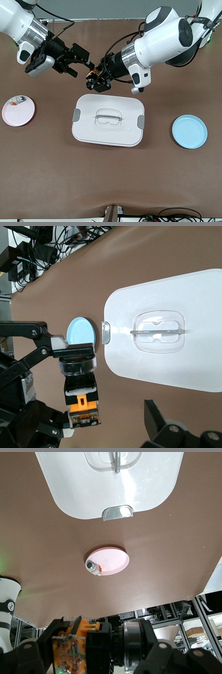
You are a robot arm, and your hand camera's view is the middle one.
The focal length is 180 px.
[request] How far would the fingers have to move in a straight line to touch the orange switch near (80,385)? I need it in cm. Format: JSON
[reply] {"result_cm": 1.9}
